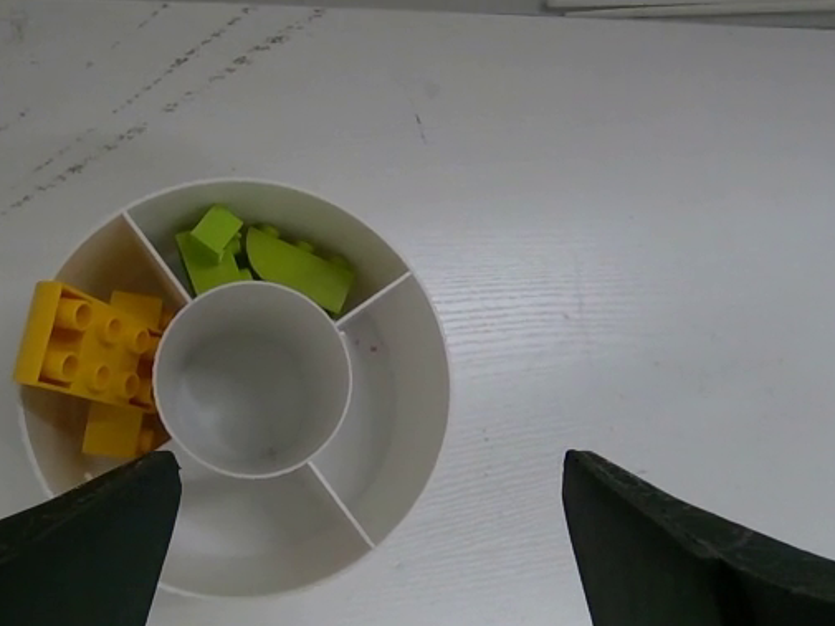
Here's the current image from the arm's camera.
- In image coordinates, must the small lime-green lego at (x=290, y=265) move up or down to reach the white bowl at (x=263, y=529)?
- Down.
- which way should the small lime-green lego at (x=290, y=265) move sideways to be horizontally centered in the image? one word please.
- Right.
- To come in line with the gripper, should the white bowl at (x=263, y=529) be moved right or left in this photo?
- Right.
